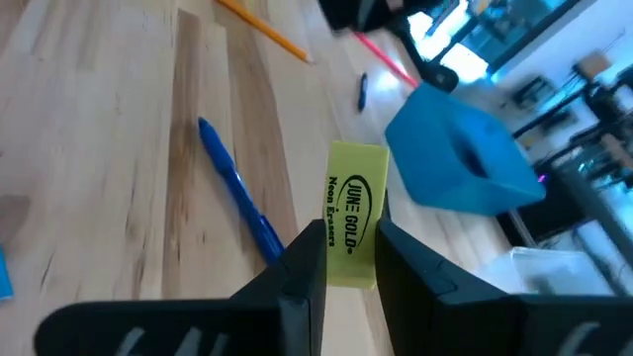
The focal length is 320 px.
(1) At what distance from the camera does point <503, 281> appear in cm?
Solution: 24.1 cm
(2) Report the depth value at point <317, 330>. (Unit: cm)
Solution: 7.6 cm
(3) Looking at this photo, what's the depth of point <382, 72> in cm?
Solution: 47.8 cm
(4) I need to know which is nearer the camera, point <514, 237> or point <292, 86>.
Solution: Point <292, 86>
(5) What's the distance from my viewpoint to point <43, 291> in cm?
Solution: 13.2 cm
